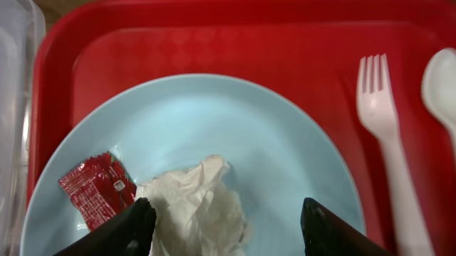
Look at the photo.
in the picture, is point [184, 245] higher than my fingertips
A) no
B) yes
A)
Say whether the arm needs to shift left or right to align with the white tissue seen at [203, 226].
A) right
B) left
B)
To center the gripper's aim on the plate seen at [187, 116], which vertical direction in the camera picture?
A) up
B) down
A)
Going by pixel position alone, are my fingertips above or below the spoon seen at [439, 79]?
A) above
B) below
B)
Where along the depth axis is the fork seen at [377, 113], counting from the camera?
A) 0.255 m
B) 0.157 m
B)
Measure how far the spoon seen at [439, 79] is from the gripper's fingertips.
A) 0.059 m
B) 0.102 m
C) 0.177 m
C)
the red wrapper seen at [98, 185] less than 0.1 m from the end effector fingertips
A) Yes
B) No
A)
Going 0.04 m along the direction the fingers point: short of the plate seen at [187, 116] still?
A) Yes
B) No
A)
